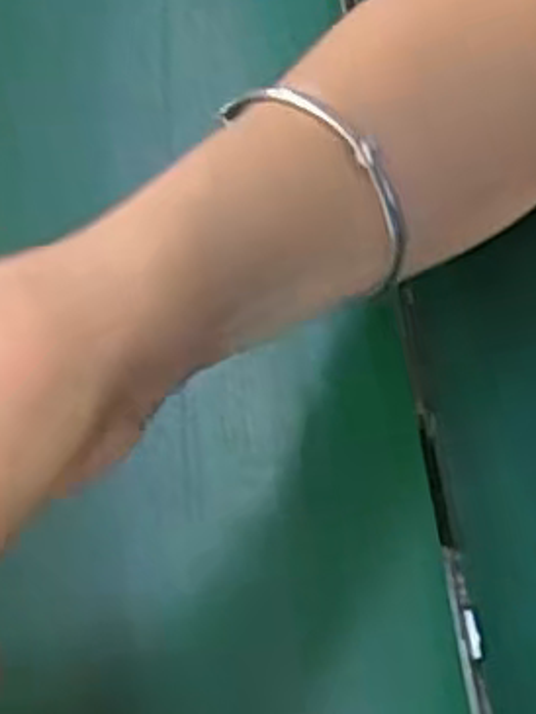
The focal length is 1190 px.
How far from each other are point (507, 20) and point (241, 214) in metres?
0.119

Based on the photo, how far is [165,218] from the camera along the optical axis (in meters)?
0.247

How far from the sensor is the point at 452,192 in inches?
13.12

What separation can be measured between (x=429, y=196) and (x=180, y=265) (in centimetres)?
10.9

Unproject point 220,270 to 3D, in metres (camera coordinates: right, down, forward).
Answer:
(-0.010, -0.019, 0.254)

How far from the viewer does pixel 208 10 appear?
0.448 metres

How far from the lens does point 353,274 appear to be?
292 millimetres

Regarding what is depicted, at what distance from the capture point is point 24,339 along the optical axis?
0.722ft

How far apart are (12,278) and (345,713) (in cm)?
21.5

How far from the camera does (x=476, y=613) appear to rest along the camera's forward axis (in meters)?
0.324

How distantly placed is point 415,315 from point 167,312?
0.427 ft

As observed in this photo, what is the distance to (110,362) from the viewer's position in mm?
226

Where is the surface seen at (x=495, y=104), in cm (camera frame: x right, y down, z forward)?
(6.5, -7.2, 33.1)

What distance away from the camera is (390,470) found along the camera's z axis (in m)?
0.382

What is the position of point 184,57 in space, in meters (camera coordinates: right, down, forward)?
(-0.032, -0.115, 0.451)

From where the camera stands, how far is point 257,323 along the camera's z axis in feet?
0.921
